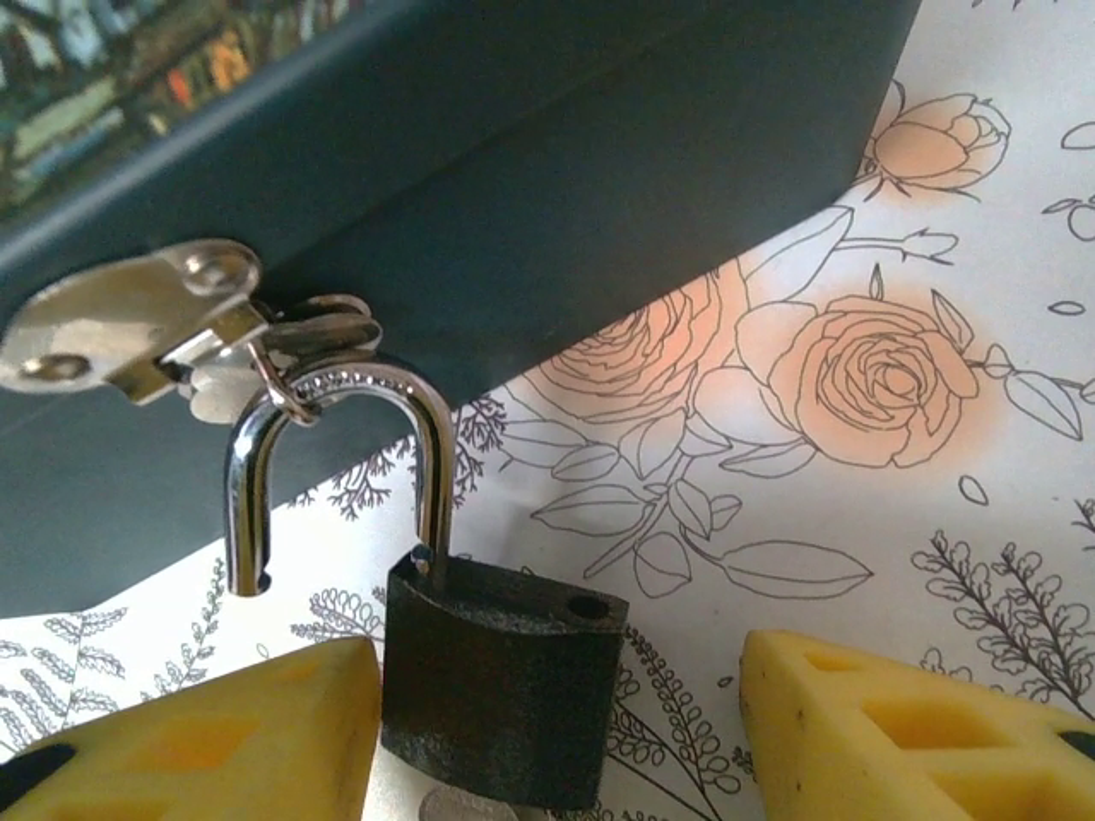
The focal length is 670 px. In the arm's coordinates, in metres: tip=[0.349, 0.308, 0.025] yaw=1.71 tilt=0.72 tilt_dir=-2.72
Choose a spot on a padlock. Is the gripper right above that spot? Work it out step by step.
Padlock: pixel (503, 685)
Going straight down, the gripper lands at: (561, 664)
Offset right in the image ≈ -0.003 m
Offset up in the image ≈ -0.001 m
Image right, in the arm's axes = (cos(yaw), sin(yaw)) = (cos(1.71), sin(1.71)) = (-0.139, 0.990)
Image up, in the arm's axes = (-sin(yaw), cos(yaw)) = (-0.990, -0.139)
Move = offset right × image right + offset up × image up = -0.003 × (-0.139, 0.990) + (-0.001) × (-0.990, -0.139) = (0.001, -0.003) m
New position = tip + move = (0.349, 0.308) + (0.001, -0.003) = (0.350, 0.305) m
Distance to move = √(0.001² + (-0.003)²) = 0.003 m
Lined up (within 0.02 m)? 0.003 < 0.02, so yes
